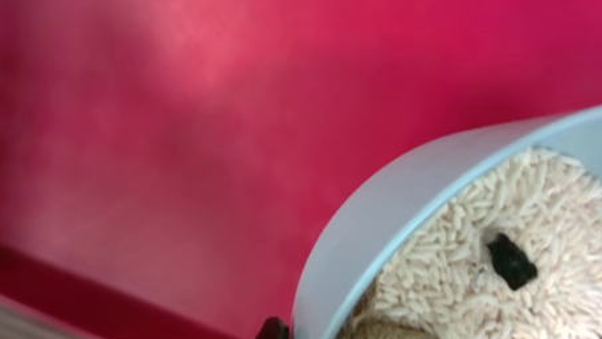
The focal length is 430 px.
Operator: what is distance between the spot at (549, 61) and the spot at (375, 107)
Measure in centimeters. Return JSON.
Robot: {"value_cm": 5.0}
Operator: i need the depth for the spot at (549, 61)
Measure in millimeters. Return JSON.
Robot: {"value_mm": 123}
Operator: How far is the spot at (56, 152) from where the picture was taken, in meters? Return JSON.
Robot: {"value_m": 0.156}
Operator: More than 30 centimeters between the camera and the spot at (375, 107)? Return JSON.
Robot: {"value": false}
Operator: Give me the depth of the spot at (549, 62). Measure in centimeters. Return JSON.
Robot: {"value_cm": 12.3}
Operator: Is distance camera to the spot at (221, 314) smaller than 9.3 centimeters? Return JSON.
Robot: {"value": false}
